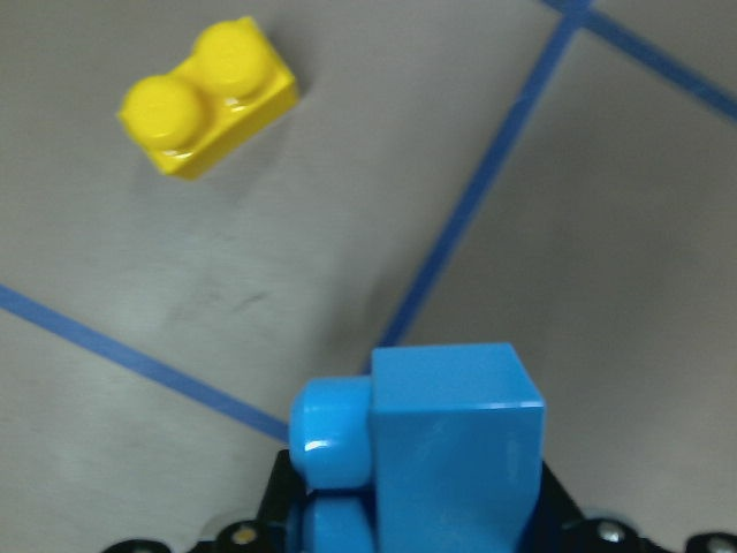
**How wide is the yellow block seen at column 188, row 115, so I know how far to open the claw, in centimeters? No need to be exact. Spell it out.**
four centimetres

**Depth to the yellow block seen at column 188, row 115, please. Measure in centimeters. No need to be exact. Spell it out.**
twenty centimetres

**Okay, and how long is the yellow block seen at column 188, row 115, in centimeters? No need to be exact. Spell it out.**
six centimetres

